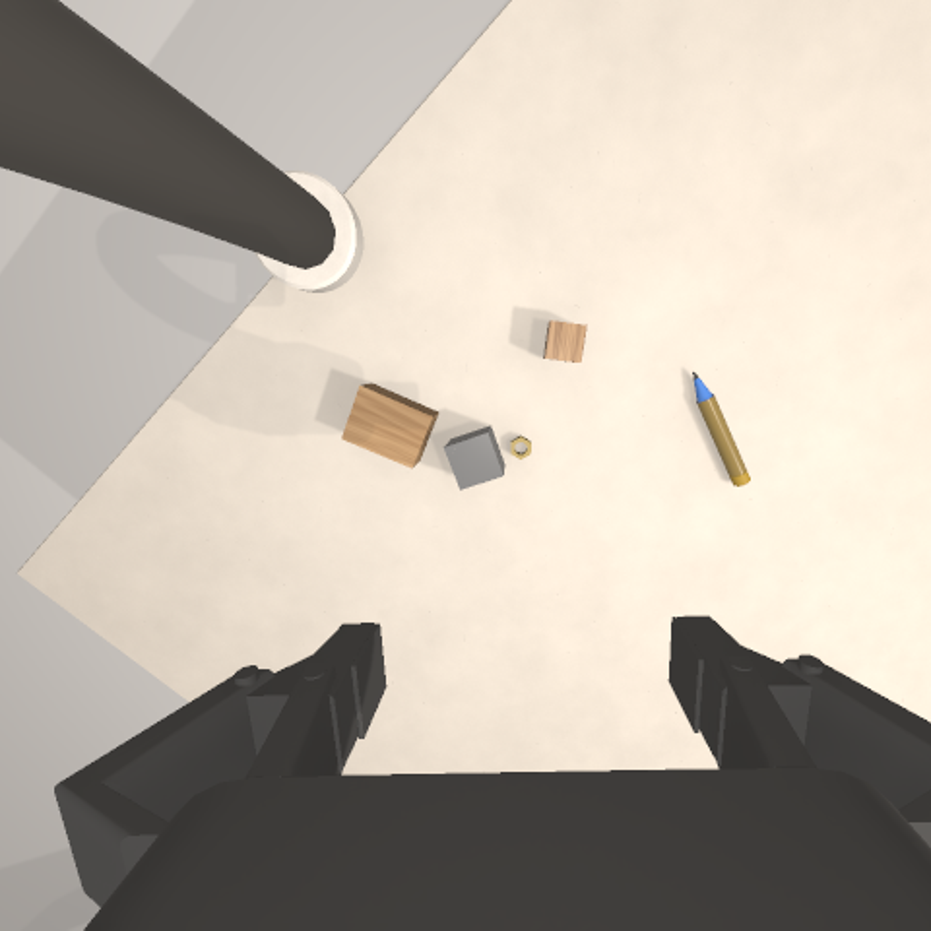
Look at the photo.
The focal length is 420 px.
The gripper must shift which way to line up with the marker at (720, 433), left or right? right
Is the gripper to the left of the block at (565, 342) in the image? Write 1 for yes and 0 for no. 1
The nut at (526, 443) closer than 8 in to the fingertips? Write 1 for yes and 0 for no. 0
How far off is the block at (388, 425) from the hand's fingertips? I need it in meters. 0.296 m
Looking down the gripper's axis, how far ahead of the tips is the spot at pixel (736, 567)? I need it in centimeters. 31.0 cm
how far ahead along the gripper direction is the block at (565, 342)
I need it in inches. 10.5 in
